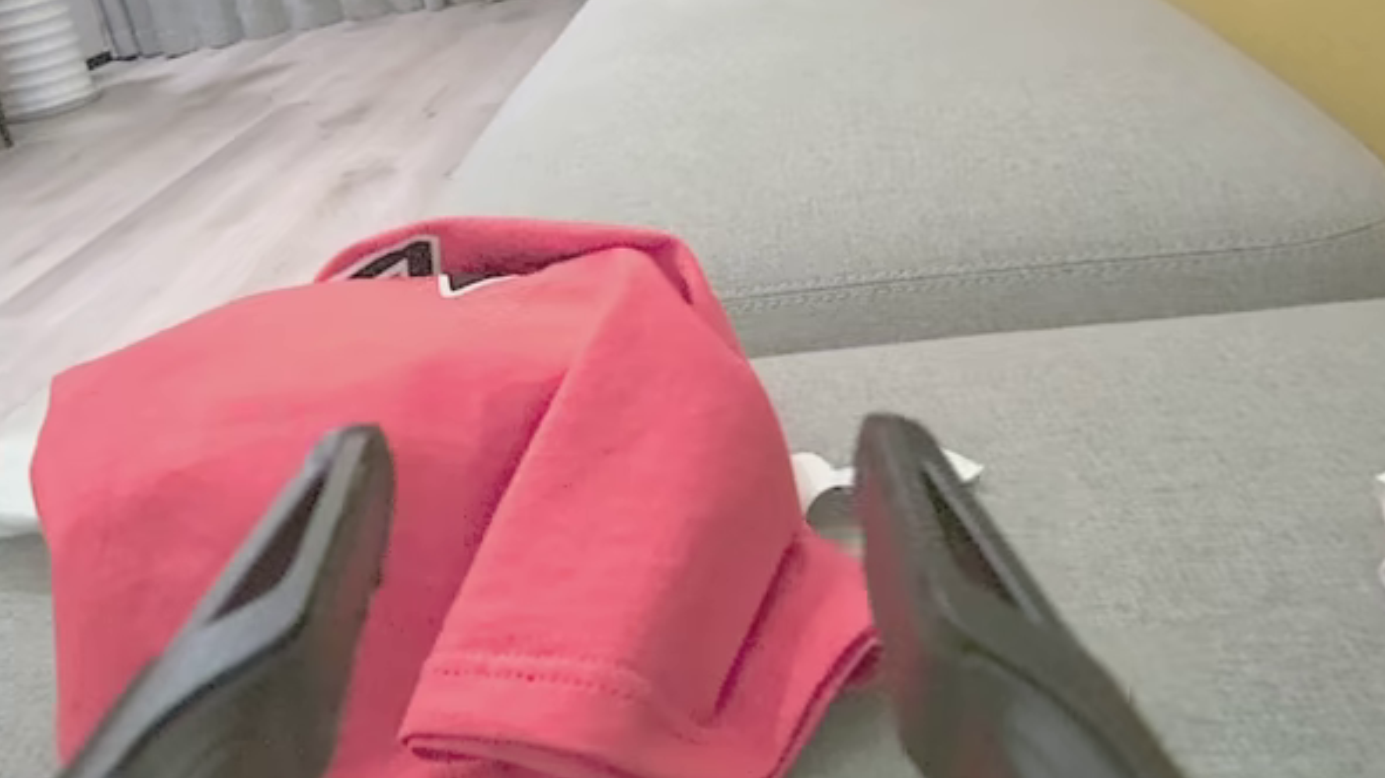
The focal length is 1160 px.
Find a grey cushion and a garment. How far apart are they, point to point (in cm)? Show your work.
Grey cushion: pixel (952, 146), depth ≈ 60.9 cm
Garment: pixel (619, 631), depth ≈ 21.2 cm
Difference in the image plane ≈ 24.4 cm
Depth difference = 60.9 - 21.2 = 39.7 cm
Total distance = √(difference in the image plane² + depth difference²) = √(24.4² + 39.7²) = 46.6 cm
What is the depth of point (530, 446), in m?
0.242
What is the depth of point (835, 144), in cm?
63.9
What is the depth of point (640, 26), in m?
0.998
